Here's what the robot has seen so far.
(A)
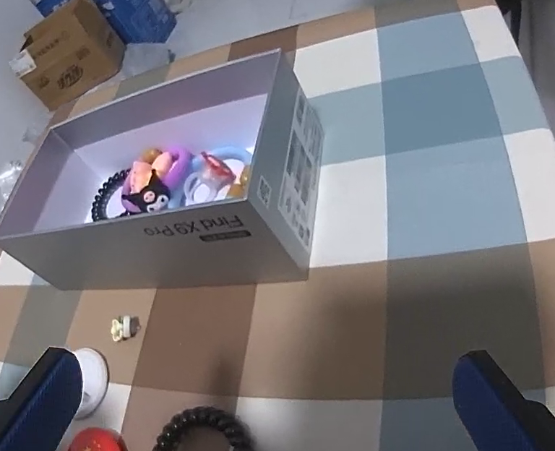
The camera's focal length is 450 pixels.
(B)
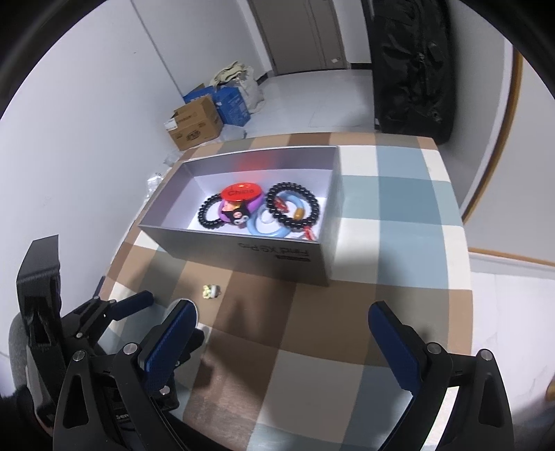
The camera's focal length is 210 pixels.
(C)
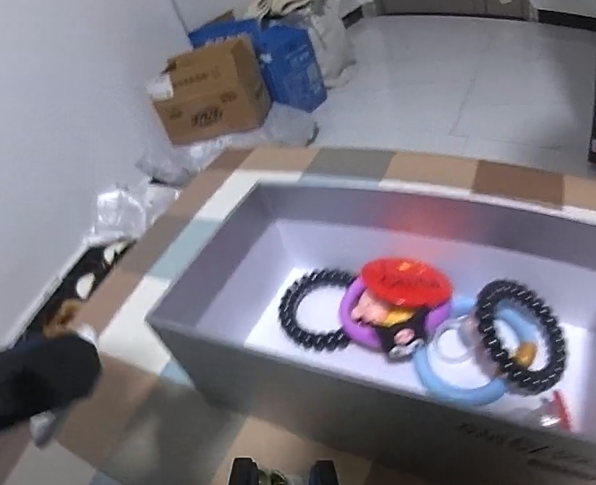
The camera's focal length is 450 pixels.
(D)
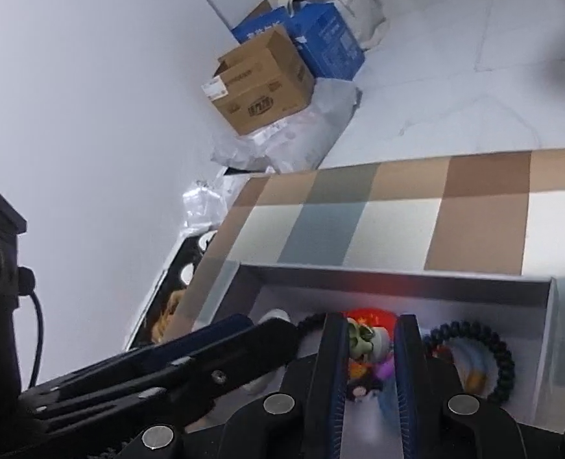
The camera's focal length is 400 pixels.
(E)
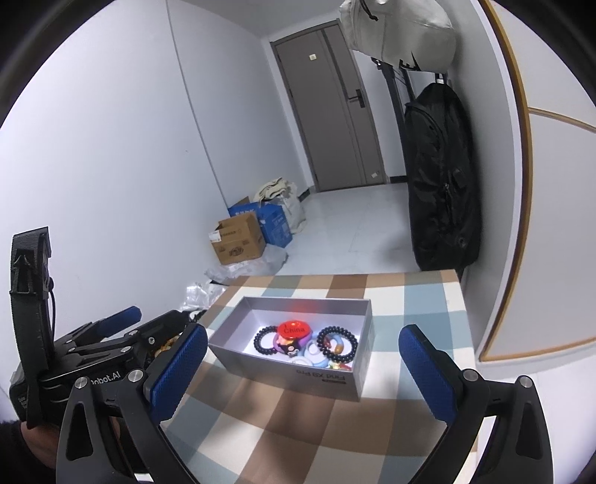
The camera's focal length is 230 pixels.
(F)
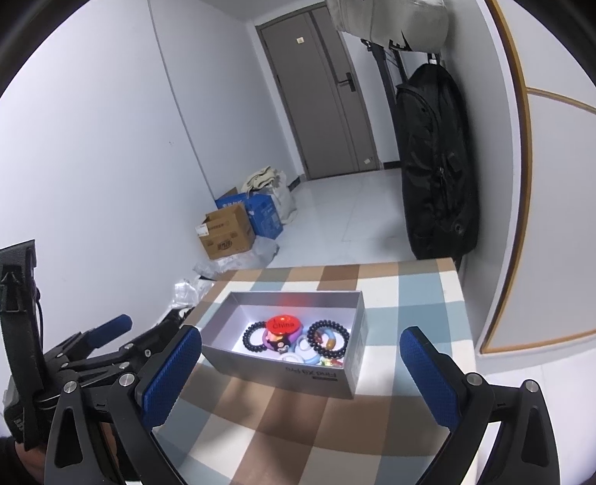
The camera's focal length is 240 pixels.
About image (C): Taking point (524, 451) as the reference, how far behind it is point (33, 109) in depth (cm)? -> 78.6
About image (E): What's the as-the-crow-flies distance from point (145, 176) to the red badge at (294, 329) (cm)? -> 111.4
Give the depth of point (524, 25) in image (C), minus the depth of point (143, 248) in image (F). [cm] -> 89.3
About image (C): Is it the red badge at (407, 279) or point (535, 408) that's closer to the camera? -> point (535, 408)
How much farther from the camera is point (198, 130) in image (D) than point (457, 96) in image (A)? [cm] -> 99.3
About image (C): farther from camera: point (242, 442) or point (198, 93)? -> point (198, 93)
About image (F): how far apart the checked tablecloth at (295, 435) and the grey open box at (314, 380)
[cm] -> 6.3
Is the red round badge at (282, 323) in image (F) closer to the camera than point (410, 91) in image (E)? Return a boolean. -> true
